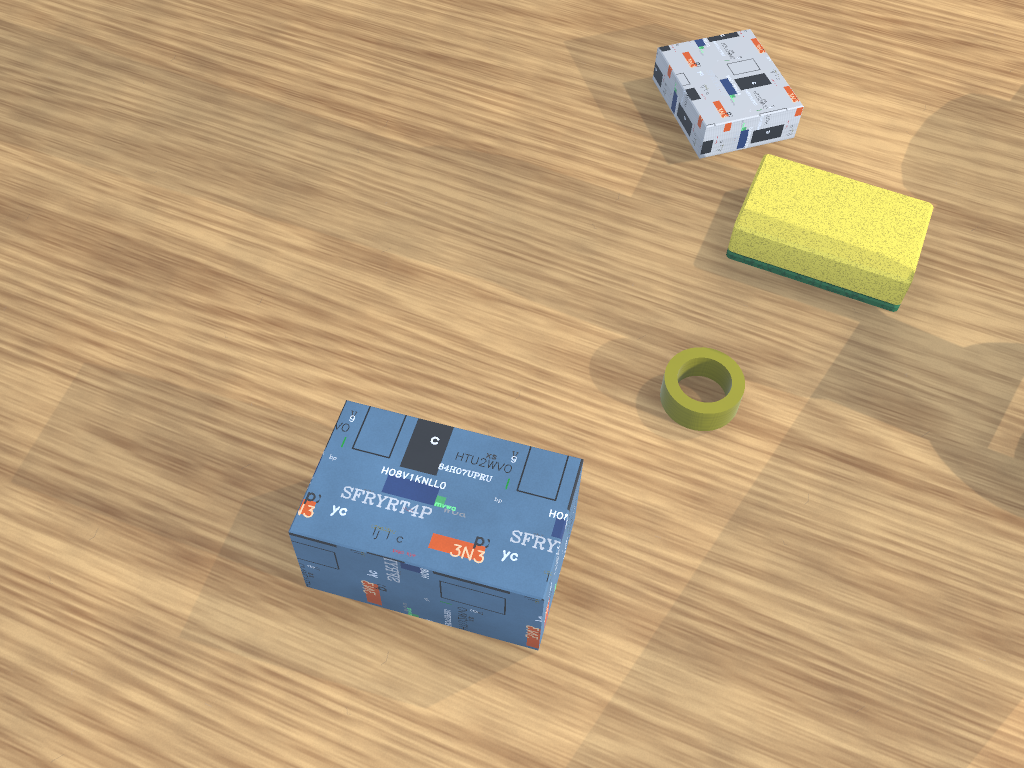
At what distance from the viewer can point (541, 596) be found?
504 millimetres

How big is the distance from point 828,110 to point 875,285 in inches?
7.18

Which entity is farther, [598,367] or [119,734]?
[598,367]

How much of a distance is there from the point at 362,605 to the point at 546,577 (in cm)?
11.5

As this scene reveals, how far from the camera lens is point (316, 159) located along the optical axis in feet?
2.48

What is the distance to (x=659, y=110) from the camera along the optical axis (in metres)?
0.79

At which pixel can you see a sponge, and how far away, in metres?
(830,232), 0.683 metres

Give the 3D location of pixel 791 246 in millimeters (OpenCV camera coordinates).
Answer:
(175, -86, 679)

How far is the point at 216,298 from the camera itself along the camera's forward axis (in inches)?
26.90

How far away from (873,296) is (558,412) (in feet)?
0.71

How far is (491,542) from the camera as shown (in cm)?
51.9

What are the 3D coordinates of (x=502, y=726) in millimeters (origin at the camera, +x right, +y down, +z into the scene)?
(-5, 170, 536)

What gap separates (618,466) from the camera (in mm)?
620

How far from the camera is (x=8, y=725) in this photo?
1.742 ft

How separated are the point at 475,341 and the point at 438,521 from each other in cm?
17.2

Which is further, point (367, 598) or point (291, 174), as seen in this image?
point (291, 174)

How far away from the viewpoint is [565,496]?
53.4 cm

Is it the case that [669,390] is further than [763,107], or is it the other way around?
[763,107]
